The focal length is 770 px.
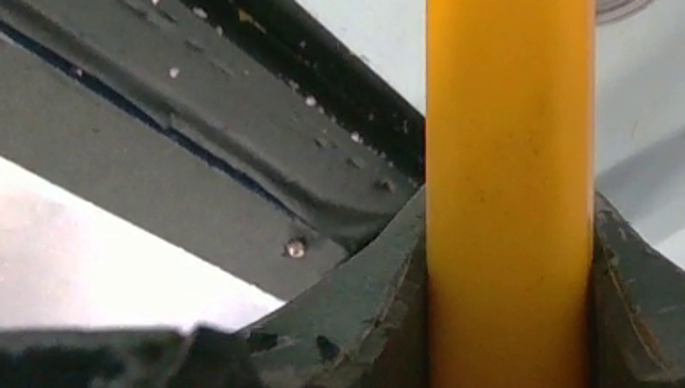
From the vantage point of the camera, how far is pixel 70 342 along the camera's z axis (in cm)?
4.0

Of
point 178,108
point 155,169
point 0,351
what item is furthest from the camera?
point 155,169

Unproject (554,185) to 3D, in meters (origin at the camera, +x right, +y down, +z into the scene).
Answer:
(0.027, -0.001, 0.095)

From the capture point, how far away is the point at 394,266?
4.06 inches

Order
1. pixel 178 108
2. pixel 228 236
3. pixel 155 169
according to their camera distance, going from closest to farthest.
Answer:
1. pixel 178 108
2. pixel 155 169
3. pixel 228 236

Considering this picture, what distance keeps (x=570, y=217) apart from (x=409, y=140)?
31.5 centimetres

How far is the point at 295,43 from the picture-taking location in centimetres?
36.8

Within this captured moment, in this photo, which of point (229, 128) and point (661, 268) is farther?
point (229, 128)

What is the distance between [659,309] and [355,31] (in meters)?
0.280

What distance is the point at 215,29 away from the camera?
1.119 feet

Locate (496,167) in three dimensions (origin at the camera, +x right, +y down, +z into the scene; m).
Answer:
(0.020, -0.003, 0.096)

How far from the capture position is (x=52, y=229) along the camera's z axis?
0.423 m

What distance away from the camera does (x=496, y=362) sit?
10.0cm

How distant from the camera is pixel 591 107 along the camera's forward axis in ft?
0.317

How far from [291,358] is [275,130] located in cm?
31.5

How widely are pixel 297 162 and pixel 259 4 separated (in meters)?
0.086

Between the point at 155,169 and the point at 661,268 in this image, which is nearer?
the point at 661,268

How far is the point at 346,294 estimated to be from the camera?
9.6 cm

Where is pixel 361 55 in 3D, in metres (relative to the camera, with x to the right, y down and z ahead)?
(0.009, -0.064, 0.356)

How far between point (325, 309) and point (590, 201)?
0.120 feet

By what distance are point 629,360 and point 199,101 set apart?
32.1cm

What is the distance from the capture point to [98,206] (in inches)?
16.17

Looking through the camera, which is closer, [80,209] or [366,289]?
[366,289]
